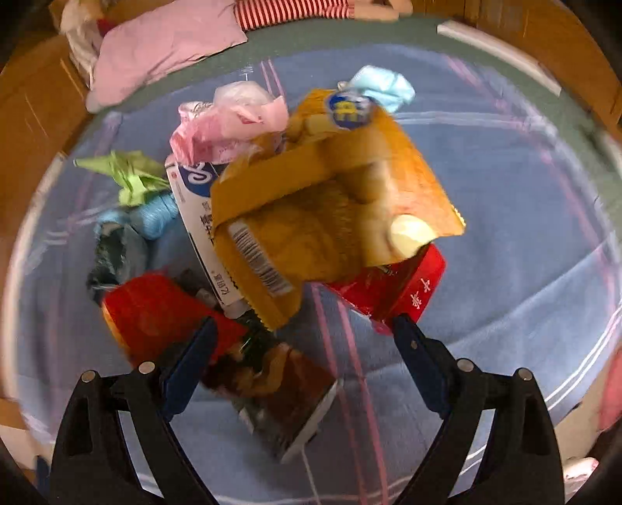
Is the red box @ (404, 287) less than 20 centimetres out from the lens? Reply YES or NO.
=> YES.
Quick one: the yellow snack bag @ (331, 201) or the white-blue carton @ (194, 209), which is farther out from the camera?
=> The white-blue carton.
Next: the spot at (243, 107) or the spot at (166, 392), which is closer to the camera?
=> The spot at (166, 392).
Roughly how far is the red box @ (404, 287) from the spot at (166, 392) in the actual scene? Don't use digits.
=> Eleven centimetres.
